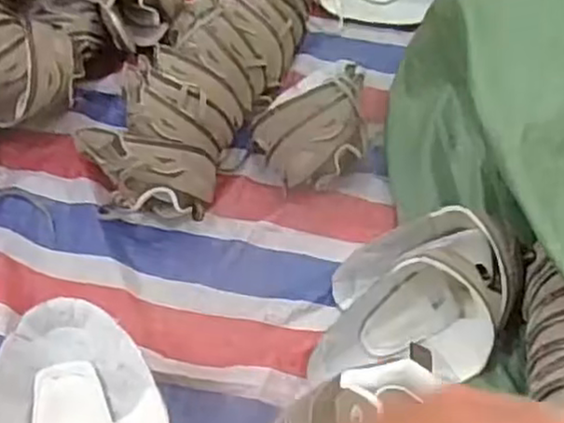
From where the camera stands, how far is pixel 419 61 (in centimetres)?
102.5

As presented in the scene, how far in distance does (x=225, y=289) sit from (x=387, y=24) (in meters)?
0.63

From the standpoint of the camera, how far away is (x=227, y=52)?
3.381 feet

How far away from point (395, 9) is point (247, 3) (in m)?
0.33

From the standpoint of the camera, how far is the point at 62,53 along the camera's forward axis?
1.09 metres

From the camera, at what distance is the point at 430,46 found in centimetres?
100.7

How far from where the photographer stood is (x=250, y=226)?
99.7 centimetres

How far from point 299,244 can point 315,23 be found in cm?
50.2

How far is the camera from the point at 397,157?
1.03m

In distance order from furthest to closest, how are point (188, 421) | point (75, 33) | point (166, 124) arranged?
point (75, 33) > point (166, 124) > point (188, 421)

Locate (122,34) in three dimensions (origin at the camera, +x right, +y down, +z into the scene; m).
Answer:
(-0.262, -0.291, 1.161)

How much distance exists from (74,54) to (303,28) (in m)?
0.38

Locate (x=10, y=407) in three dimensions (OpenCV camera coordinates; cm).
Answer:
(-26.6, 19.3, 69.9)

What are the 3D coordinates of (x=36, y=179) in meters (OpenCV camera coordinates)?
(-0.367, -0.048, 1.063)

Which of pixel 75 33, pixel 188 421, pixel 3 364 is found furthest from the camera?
pixel 75 33

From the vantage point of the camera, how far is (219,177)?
1063 mm

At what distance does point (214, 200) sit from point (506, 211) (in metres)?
0.41

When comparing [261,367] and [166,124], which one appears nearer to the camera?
[261,367]

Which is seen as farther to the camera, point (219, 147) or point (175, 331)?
point (219, 147)

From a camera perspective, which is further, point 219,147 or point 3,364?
point 219,147

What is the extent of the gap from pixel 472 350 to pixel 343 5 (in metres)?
0.70

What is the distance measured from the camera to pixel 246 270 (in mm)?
960

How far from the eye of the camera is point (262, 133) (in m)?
1.02
